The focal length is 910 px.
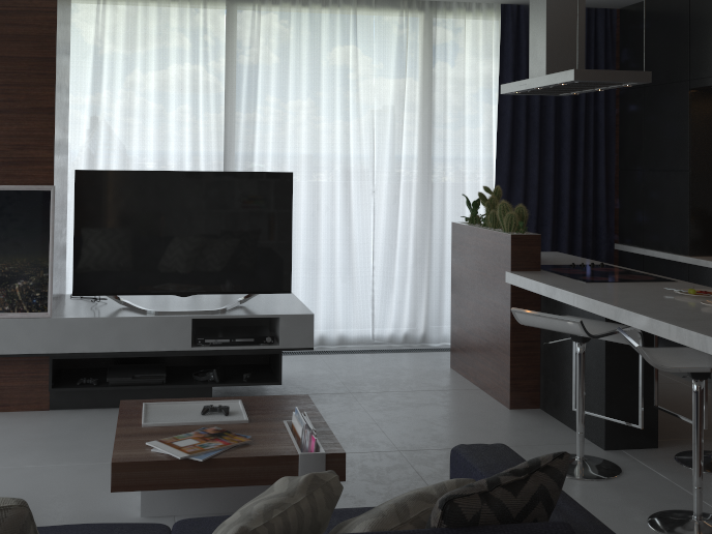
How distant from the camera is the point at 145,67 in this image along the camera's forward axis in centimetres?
630

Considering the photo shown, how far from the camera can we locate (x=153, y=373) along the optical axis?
506cm

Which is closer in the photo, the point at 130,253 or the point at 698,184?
the point at 130,253

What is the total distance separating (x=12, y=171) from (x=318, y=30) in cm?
260

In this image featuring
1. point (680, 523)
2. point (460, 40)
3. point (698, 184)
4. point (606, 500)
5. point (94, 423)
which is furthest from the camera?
point (460, 40)

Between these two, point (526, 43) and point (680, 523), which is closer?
point (680, 523)

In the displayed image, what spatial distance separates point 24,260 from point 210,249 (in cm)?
101

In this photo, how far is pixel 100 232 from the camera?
16.6 ft

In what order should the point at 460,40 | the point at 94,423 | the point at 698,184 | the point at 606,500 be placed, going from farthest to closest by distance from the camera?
the point at 460,40 → the point at 698,184 → the point at 94,423 → the point at 606,500

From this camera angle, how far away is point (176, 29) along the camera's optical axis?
6356mm

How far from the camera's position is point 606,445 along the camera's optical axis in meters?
4.56

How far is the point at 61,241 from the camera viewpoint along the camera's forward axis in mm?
5341

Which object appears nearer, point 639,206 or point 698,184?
point 698,184

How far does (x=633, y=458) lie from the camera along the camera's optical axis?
4.45 m

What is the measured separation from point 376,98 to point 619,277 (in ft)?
8.16

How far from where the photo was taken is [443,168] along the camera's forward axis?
6.82 m

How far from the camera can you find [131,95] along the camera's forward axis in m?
6.28

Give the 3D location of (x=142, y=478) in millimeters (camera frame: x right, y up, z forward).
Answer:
(-719, -703, 3162)

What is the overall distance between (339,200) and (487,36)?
1.66 m

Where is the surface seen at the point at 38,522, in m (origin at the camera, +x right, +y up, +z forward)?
(-1.18, -0.94, 3.51)

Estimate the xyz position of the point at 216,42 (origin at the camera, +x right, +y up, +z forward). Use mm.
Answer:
(-998, 1599, 6383)

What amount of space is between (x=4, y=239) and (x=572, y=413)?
10.2 ft

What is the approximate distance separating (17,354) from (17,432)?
453mm
